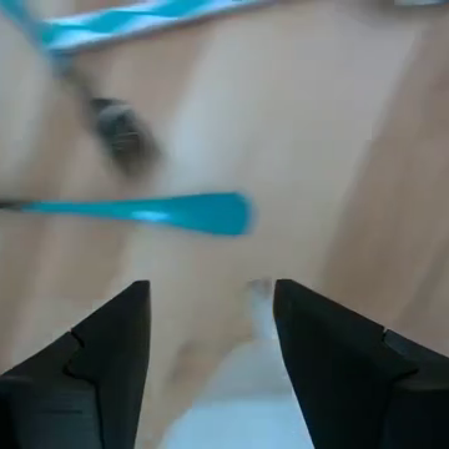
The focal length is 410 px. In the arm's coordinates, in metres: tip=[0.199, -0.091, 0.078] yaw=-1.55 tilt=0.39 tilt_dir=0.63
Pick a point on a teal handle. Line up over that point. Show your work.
Teal handle: pixel (215, 213)
Spot straight below the gripper: (240, 262)
Error right in the picture ~ -0.013 m
Error up in the picture ~ 0.023 m
Picture right, in the arm's axes = (cos(yaw), sin(yaw)) = (cos(-1.55), sin(-1.55)) = (0.021, -1.000)
Picture up, in the arm's axes = (-sin(yaw), cos(yaw)) = (1.000, 0.021)
Move = error right * picture right + error up * picture up = -0.013 * (0.021, -1.000) + 0.023 * (1.000, 0.021) = (0.023, 0.013) m
Goal = tip + move = (0.199, -0.091) + (0.023, 0.013) = (0.222, -0.078) m
Length of the move = sqrt(0.023**2 + 0.013**2) = 0.026 m
Lined up to begin with (within 0.02 m)? 0.026 >= 0.02, so no
